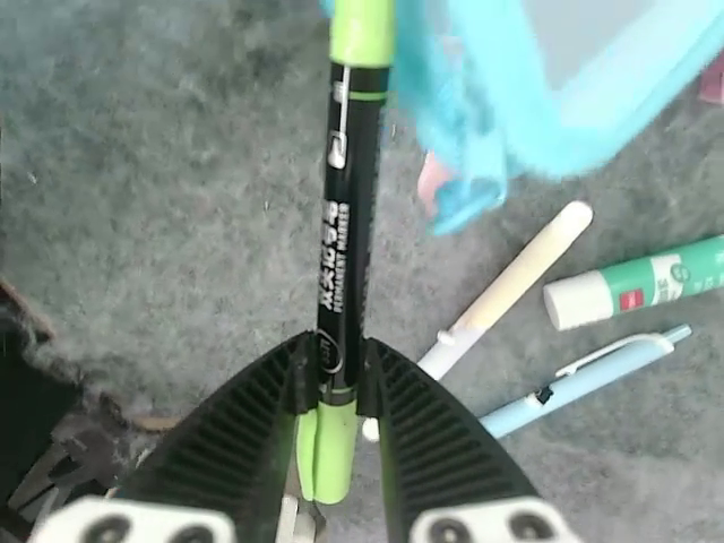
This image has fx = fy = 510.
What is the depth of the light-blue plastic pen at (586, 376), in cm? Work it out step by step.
Real size ≈ 1.5 cm
Endpoints: (578, 360), (593, 390)
Size in the image = √((593 − 578)² + (390 − 360)²) = 34 px
Depth = focal length × real size ÷ size in the image = 510 × 1.5 ÷ 34 = 22.5 cm
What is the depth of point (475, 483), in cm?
8.7
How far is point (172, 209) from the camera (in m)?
0.205
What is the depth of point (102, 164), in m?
0.198
